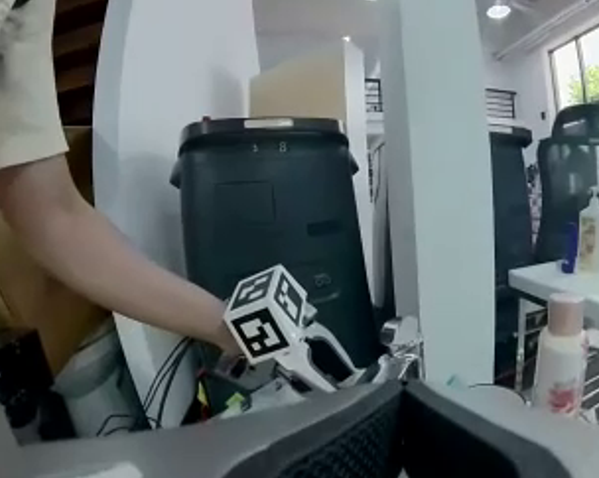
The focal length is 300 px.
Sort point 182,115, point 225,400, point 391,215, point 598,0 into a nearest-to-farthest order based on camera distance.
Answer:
point 391,215 → point 225,400 → point 182,115 → point 598,0

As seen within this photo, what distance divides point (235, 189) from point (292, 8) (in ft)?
19.28

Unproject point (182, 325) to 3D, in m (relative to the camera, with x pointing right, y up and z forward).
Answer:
(-0.145, -0.102, 0.369)

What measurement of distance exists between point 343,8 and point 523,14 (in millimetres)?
3696

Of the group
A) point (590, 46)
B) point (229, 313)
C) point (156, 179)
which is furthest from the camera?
point (590, 46)

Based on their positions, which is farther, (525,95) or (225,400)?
(525,95)

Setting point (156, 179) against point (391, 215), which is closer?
point (391, 215)

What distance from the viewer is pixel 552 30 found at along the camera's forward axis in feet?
12.46

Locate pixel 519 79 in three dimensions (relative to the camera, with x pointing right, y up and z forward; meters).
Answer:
(4.344, 3.508, 4.655)

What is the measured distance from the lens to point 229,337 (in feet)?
1.23

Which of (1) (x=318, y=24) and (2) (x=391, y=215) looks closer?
(2) (x=391, y=215)

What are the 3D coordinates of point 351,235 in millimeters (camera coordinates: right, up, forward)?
(161, 13, 936)

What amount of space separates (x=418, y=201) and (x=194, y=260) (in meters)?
0.66

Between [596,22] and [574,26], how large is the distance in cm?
46.9

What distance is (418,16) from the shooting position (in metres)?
0.55

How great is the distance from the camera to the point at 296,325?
0.34 meters

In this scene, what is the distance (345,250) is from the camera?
36.40 inches

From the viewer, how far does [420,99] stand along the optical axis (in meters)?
0.57

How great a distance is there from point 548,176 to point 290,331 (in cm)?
122.9

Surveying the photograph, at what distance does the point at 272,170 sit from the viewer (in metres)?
0.86

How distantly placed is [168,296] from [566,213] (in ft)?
4.49

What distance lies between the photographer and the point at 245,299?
34.3cm

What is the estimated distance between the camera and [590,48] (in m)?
3.25
